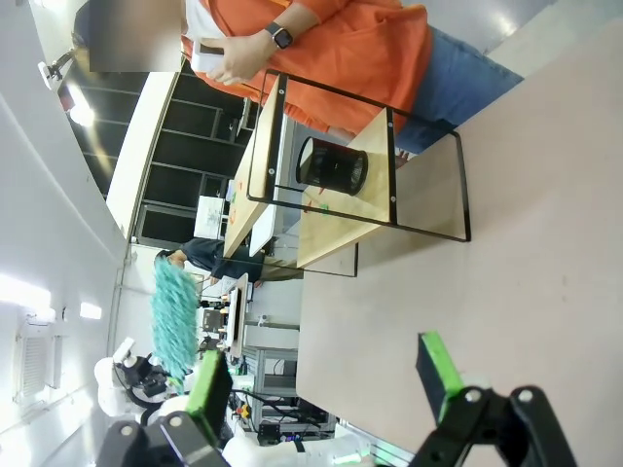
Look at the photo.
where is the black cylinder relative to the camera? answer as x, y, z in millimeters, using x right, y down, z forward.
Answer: [28, -122, 561]
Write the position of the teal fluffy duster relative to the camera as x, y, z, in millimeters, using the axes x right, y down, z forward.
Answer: [-266, 116, 631]
